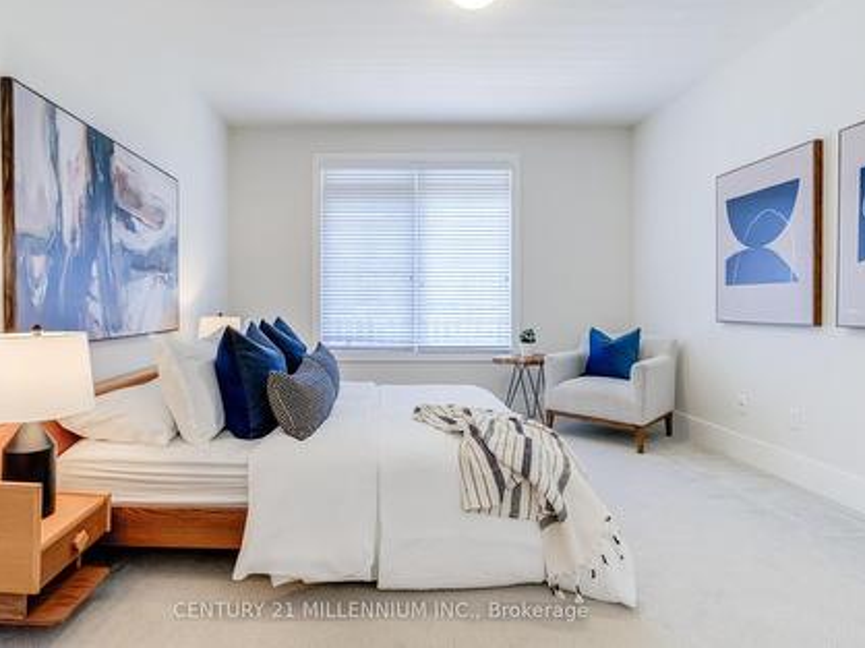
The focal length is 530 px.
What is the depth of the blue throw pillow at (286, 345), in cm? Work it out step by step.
Endpoints: (261, 319), (295, 371)
Actual span ≈ 34.4 cm
Span in pixels = sqrt((295 - 261)^2 + (371 - 319)^2) = 62 px
Depth = focal length * actual span / span in pixels = 530 * 34.4 / 62 = 294.1 cm
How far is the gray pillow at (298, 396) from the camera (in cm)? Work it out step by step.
Endpoints: (273, 372), (306, 439)
Actual span ≈ 30.6 cm
Span in pixels = sqrt((306 - 273)^2 + (439 - 372)^2) = 75 px
Depth = focal length * actual span / span in pixels = 530 * 30.6 / 75 = 216.2 cm
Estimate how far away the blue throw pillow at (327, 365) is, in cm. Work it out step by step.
Endpoints: (310, 352), (339, 387)
Actual span ≈ 24.5 cm
Span in pixels = sqrt((339 - 310)^2 + (387 - 352)^2) = 45 px
Depth = focal length * actual span / span in pixels = 530 * 24.5 / 45 = 288.6 cm
